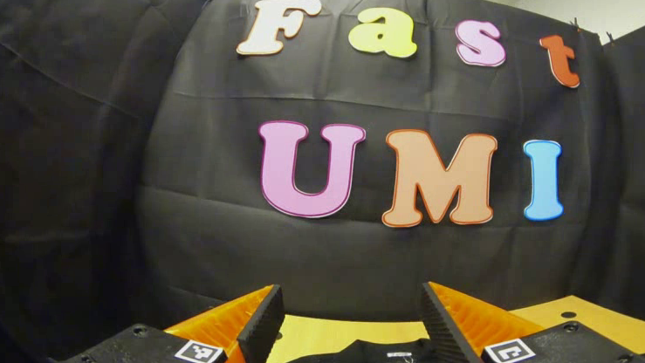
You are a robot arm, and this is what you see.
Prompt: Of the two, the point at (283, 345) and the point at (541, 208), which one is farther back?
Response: The point at (541, 208).

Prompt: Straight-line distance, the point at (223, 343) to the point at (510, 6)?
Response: 53 inches.

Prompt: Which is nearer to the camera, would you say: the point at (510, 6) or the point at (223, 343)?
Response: The point at (223, 343).

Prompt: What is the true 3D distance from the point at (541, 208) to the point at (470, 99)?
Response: 18 inches.

